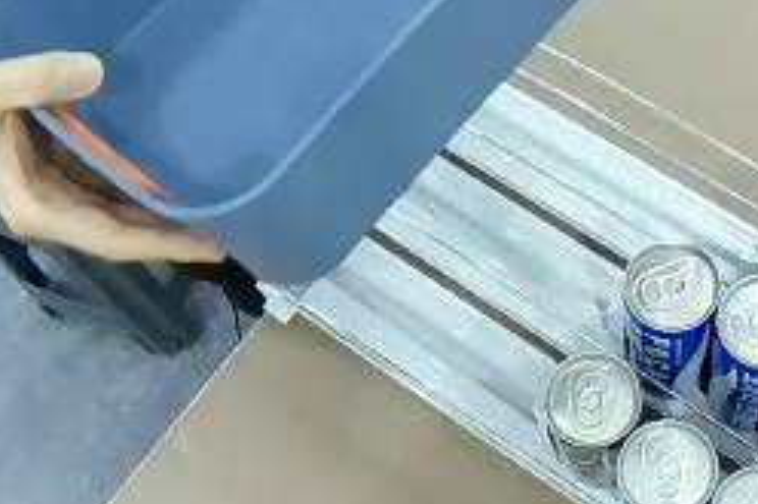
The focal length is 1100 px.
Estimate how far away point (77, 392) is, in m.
1.73
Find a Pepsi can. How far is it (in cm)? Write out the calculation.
Pixel: (670, 279)
Edges: (628, 316), (713, 316)
Size in pixels = 713 - 628 = 85 px
Physical size ~ 4.4 cm
Depth = focal length * physical size / size in pixels = 1100 * 4.4 / 85 = 56.9 cm
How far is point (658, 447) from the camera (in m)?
0.55
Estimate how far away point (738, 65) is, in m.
0.77
